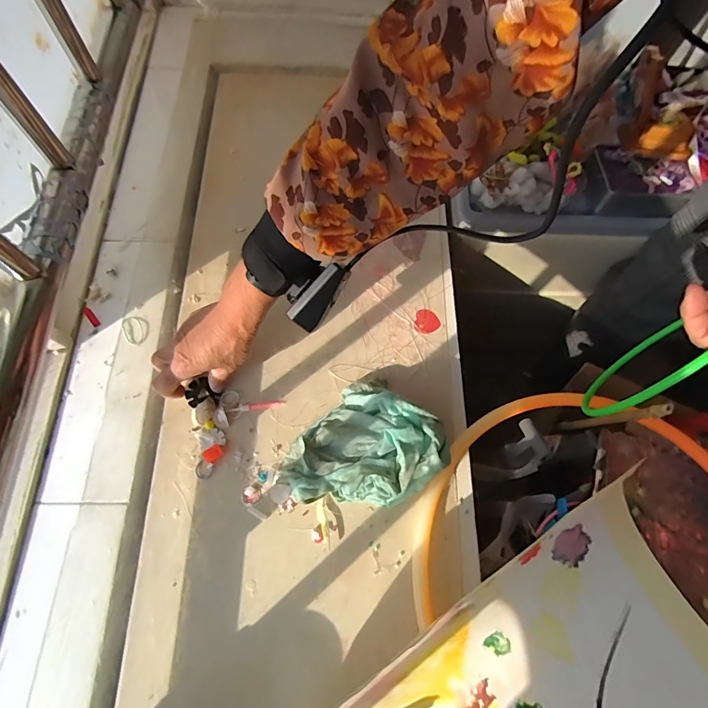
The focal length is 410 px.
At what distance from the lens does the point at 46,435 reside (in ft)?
1.484

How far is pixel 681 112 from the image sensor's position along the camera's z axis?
55.3 centimetres

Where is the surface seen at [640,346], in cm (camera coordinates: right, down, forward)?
(34.0, -0.9, 48.0)

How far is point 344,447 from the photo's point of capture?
419 millimetres

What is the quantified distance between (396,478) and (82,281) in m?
0.460

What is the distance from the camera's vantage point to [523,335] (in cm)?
94.5

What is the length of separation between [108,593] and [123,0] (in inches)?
26.93

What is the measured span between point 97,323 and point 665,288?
72.3cm

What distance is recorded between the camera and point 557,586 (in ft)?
1.195

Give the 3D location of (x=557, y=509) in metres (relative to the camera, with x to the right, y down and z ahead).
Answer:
(0.247, 0.189, 0.492)

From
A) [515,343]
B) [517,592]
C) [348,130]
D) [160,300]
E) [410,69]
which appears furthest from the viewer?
[515,343]

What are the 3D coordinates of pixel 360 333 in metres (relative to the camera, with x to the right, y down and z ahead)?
(0.008, -0.025, 0.512)

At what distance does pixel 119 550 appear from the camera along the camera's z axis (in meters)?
0.414

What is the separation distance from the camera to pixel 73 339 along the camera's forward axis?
0.491 m

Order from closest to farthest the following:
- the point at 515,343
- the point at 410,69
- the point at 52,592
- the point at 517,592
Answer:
the point at 410,69
the point at 517,592
the point at 52,592
the point at 515,343

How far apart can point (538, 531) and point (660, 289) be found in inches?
13.86

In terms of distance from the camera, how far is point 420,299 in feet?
1.734

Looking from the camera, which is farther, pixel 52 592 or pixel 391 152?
pixel 52 592

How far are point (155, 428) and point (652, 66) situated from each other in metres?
0.709

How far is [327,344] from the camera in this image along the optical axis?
0.505 metres

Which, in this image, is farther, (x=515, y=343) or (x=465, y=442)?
(x=515, y=343)

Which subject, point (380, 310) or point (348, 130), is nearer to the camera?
point (348, 130)

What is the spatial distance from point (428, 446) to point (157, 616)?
1.031 feet
